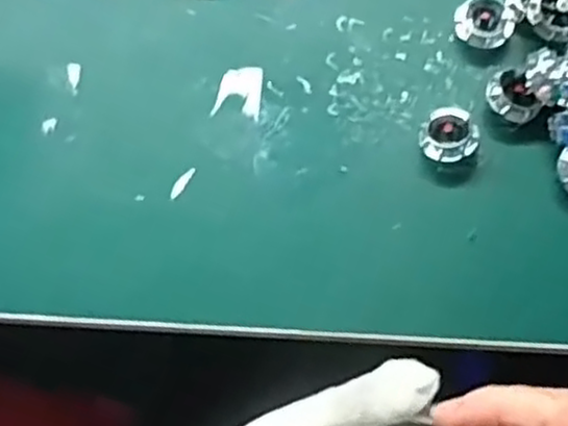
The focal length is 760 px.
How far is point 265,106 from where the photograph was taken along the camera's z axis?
1.133ft

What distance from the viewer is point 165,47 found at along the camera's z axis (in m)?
0.358

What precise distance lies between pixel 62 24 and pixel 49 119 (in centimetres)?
4.9

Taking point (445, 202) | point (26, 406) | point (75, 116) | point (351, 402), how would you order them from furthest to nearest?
point (26, 406) > point (75, 116) > point (445, 202) > point (351, 402)

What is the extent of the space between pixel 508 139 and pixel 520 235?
0.142 ft

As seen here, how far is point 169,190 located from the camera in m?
0.341

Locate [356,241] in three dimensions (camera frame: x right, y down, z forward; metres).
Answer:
(0.033, 0.012, 0.327)

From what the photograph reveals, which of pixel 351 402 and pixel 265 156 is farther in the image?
pixel 265 156

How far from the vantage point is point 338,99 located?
13.47 inches

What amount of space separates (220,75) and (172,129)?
33 millimetres

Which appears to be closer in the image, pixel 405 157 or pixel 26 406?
pixel 405 157

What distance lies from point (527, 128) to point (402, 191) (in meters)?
0.062

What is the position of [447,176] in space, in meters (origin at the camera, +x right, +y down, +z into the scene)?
(0.073, -0.016, 0.326)

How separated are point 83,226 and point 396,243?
0.137 m

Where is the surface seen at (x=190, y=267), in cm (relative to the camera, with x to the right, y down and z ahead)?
(-3.9, 2.3, 33.7)

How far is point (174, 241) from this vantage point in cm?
33.8

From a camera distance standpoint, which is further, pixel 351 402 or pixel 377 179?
pixel 377 179

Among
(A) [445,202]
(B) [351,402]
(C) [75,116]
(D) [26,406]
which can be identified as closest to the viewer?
(B) [351,402]

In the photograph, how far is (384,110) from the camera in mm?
339

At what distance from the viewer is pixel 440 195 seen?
1.066 ft

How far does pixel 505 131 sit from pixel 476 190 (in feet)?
0.099

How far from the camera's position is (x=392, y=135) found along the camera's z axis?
335 mm

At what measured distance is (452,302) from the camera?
32.0 cm
